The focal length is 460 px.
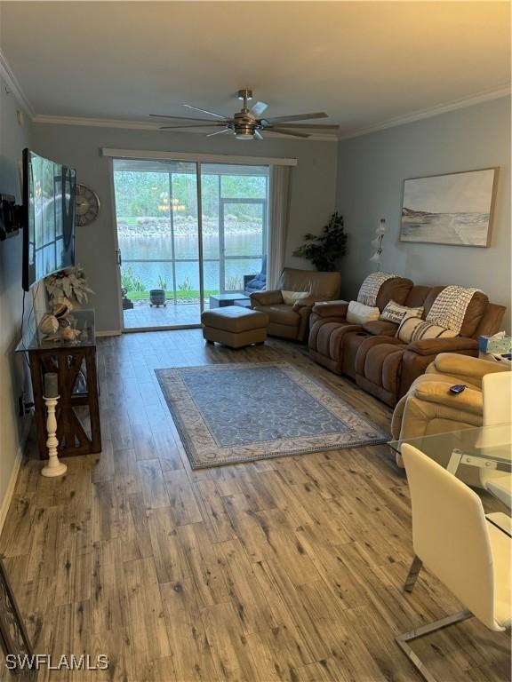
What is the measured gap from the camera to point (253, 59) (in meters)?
3.19

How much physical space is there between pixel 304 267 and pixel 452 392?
15.0 ft

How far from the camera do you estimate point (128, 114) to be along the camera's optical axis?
16.8ft

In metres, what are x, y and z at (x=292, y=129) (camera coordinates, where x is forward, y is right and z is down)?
(5.54, 0.43, -2.56)

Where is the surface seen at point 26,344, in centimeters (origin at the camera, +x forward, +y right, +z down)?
(291, -146, 3)

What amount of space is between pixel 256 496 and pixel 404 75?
3.32m

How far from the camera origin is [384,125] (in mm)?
5414

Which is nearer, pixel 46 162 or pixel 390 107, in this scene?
pixel 46 162

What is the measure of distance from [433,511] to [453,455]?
0.49 meters

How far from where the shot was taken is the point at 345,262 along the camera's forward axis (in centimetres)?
668

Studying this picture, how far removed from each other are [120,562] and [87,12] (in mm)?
2838

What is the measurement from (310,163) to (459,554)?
609 cm

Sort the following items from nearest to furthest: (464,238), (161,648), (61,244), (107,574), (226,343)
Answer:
(161,648)
(107,574)
(61,244)
(464,238)
(226,343)

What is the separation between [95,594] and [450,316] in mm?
3419

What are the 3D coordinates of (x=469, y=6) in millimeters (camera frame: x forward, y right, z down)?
(2404, 1122, -1756)

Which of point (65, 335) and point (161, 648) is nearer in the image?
point (161, 648)

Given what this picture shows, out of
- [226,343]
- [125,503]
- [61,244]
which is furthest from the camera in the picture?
[226,343]

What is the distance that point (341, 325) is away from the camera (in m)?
4.80

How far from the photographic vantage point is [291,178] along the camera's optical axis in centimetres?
652

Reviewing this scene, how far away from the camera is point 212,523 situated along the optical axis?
2.42 metres

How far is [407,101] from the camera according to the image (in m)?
4.41

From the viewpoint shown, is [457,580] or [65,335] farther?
[65,335]

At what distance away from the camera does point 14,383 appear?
9.75 feet
